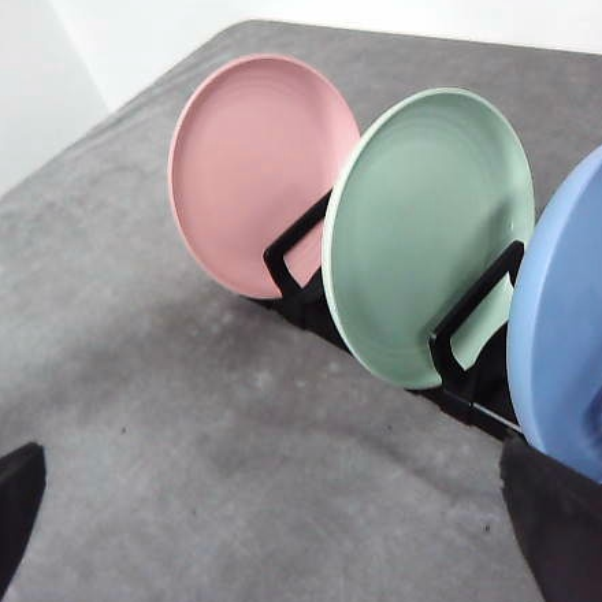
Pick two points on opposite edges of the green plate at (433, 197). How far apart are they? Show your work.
Physical size ≈ 19.0 cm
Opposite edges: (349, 346), (493, 108)
Apparent size = √((493 − 349)² + (346 − 108)²) = 278 px
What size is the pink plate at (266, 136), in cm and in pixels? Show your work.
Physical size ≈ 19.2 cm
Opposite edges: (200, 264), (302, 63)
Apparent size = √((302 − 200)² + (264 − 63)²) = 225 px
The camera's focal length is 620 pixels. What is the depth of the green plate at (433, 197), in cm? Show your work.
Distance from the camera = focal length × physical size / apparent size = 620 × 19.0 / 278 = 42.4 cm
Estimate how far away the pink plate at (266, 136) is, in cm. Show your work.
Distance from the camera = focal length × physical size / apparent size = 620 × 19.2 / 225 = 52.9 cm
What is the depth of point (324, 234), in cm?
36.7
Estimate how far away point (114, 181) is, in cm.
82.0
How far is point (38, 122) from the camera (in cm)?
157.7
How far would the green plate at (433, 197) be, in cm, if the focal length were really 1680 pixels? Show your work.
Distance from the camera = focal length × physical size / apparent size = 1680 × 19.0 / 278 = 114.8 cm
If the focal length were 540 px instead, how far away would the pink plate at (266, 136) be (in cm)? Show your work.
Distance from the camera = focal length × physical size / apparent size = 540 × 19.2 / 225 = 46.1 cm
